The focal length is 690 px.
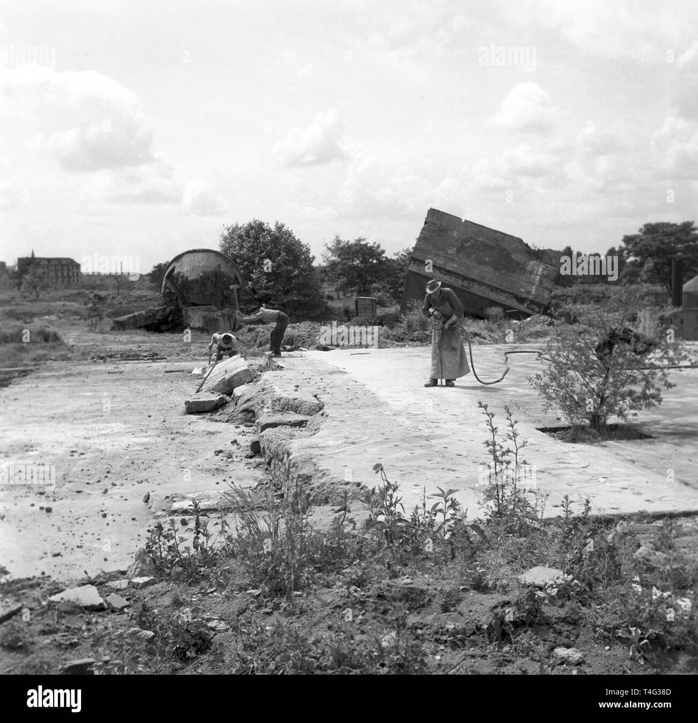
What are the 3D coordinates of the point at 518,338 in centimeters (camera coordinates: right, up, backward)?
(440, 60, -1795)

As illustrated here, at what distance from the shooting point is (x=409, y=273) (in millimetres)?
22641

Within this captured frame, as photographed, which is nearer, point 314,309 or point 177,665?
point 177,665

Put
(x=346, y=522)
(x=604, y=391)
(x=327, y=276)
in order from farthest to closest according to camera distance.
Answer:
(x=327, y=276) → (x=604, y=391) → (x=346, y=522)

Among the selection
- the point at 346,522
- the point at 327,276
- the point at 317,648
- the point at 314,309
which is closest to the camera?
the point at 317,648

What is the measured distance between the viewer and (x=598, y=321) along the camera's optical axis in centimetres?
611

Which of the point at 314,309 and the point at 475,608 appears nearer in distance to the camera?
the point at 475,608

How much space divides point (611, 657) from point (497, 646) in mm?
410

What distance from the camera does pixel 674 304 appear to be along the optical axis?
7484 mm

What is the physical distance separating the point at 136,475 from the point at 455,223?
18333 millimetres

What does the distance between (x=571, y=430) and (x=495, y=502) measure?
8.83 feet

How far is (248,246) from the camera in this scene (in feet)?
91.4

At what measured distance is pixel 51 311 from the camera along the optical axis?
15602 millimetres

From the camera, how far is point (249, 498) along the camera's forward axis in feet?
14.8

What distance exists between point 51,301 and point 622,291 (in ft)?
39.1

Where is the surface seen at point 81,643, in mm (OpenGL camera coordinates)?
(-1045, -1102, -2707)

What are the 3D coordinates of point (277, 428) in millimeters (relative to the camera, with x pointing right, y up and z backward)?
(-695, -651, -6777)

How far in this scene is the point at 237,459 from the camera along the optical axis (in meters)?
6.48

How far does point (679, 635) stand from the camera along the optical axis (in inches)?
95.3

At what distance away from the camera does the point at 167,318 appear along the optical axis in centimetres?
2347

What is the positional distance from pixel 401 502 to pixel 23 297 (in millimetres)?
2482

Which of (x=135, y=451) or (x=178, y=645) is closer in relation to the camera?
(x=178, y=645)

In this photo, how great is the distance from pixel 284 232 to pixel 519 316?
434 inches
